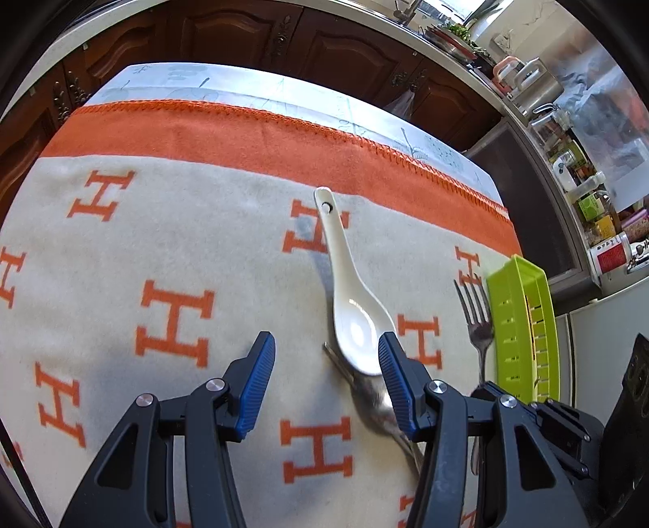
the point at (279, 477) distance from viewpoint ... 11cm.
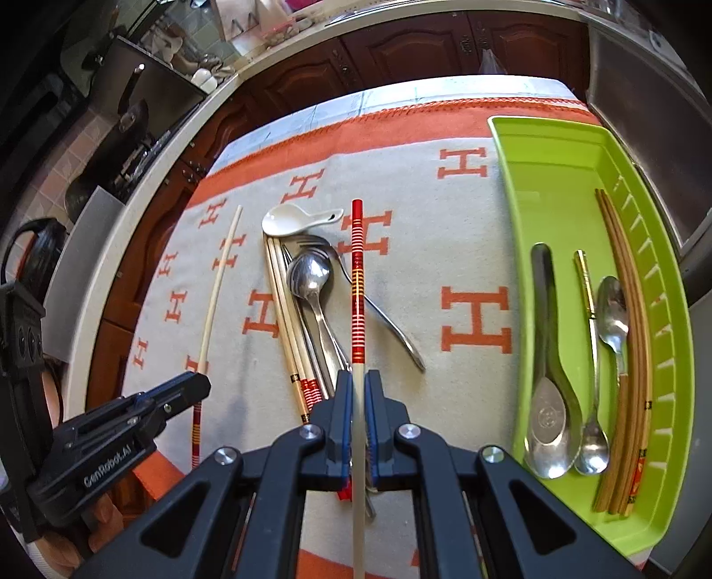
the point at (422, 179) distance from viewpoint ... 22cm.
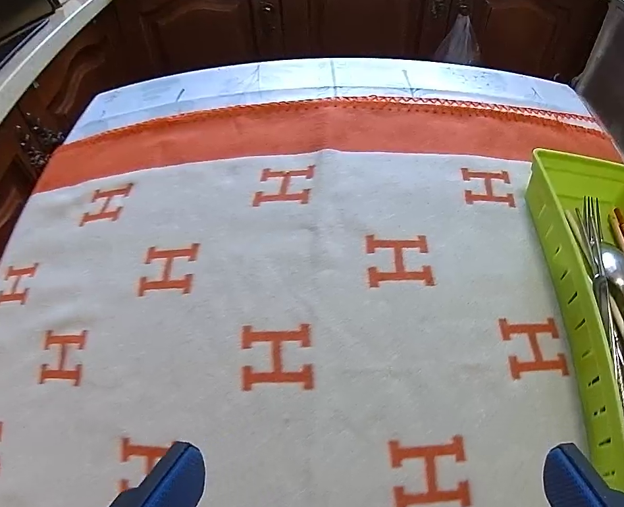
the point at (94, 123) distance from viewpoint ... 45cm.
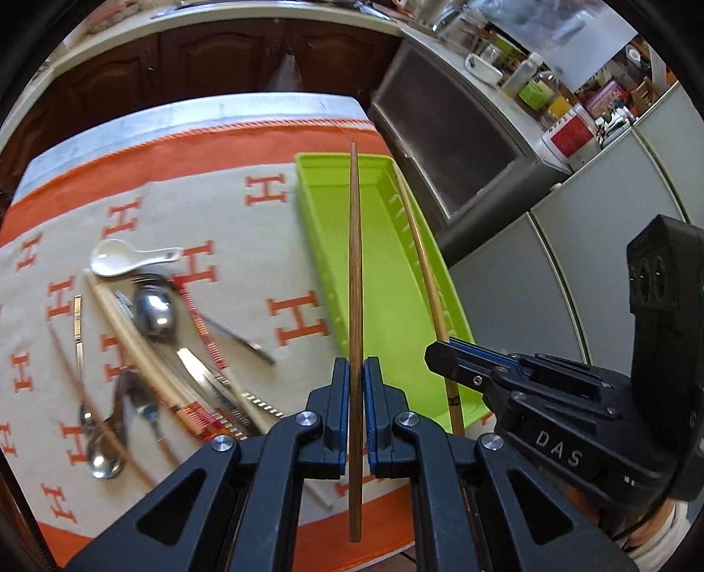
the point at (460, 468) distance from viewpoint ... 6cm.
